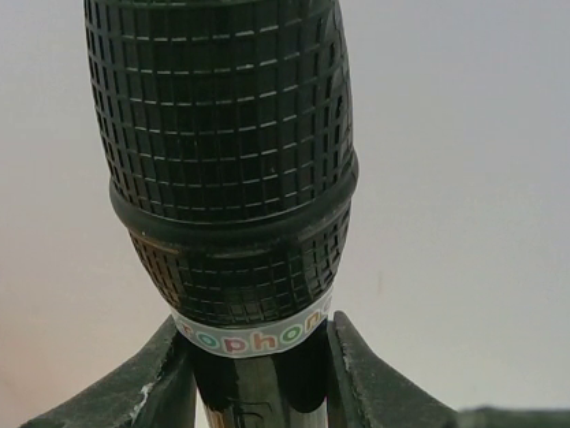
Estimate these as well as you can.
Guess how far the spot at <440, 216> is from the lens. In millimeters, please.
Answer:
Maybe 404 mm.
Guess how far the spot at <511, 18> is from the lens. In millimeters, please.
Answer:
Maybe 330 mm.
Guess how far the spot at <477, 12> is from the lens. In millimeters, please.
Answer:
Maybe 333 mm.
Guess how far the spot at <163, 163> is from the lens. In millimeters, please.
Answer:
Maybe 81 mm.
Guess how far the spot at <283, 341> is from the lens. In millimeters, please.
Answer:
Maybe 105 mm.
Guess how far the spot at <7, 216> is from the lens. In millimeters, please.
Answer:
Maybe 498 mm.
